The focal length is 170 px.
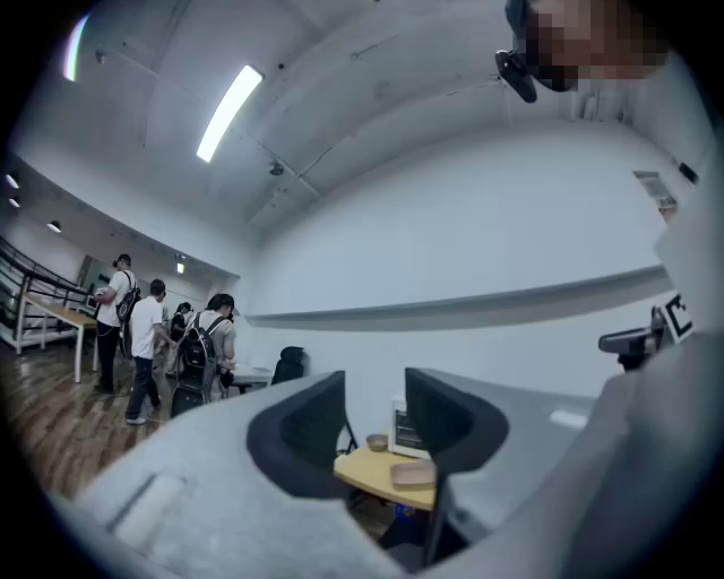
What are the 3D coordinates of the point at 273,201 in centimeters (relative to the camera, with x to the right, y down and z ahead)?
(-142.0, -130.4, 224.4)

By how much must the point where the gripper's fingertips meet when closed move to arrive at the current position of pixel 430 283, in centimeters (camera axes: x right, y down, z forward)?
(38.7, -7.9, 91.0)

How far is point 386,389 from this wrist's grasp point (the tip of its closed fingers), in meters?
1.194

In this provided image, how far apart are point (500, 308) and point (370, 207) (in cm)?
137.3

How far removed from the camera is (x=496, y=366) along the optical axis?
2.635ft

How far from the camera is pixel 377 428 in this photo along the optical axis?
1.013m

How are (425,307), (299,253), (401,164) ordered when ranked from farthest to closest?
1. (299,253)
2. (401,164)
3. (425,307)

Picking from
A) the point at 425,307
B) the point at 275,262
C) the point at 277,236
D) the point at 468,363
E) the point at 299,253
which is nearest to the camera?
the point at 468,363

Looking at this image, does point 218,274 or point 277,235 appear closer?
point 277,235

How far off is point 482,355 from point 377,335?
0.739 metres

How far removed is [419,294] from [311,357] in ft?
3.884

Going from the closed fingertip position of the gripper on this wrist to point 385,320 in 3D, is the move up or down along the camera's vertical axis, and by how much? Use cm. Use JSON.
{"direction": "down", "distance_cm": 20.2}

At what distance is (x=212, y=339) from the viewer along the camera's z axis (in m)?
1.046

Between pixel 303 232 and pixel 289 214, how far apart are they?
762 mm

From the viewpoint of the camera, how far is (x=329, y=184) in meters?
2.011

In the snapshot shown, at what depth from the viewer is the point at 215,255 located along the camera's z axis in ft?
7.340

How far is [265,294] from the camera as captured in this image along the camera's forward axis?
2.147 metres

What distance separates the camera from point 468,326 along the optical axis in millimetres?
968

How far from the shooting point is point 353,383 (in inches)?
48.45

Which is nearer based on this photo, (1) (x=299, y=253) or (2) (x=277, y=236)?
(1) (x=299, y=253)

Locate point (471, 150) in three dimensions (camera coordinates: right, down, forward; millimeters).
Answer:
(942, -1235, 1148)

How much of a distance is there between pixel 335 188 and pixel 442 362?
229.5 centimetres

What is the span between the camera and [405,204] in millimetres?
1340

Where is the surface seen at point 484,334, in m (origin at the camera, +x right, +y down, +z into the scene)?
(0.721, 0.287, 0.903)

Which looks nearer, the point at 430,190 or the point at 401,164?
the point at 430,190

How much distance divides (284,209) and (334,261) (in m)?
1.633

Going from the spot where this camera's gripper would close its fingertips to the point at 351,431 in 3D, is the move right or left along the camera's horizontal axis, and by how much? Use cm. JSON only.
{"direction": "left", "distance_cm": 12.7}
